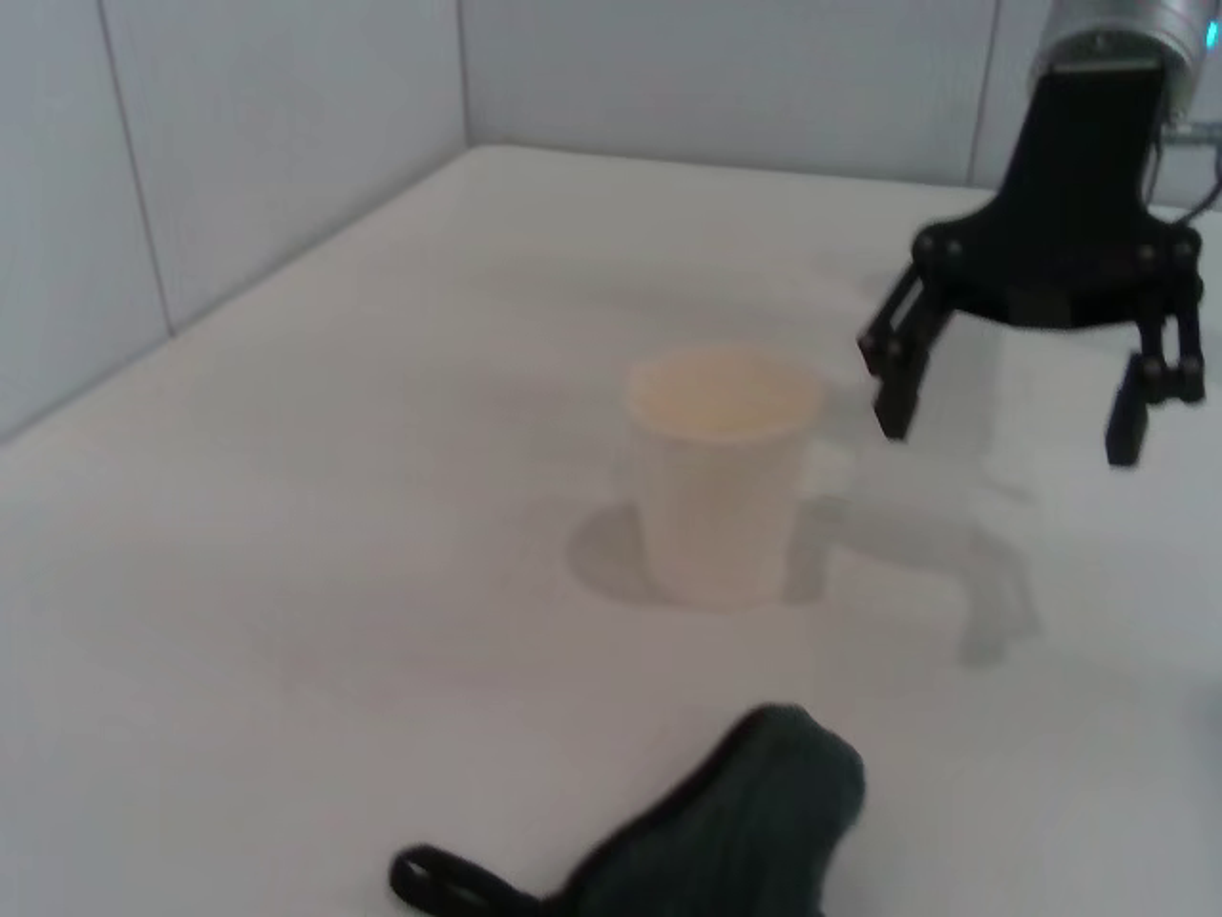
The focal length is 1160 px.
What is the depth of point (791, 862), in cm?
31.2
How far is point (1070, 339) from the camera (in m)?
0.623
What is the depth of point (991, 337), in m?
0.625
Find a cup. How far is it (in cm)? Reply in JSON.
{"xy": [726, 480], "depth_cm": 39.4}
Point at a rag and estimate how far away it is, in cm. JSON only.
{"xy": [736, 824], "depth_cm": 31.9}
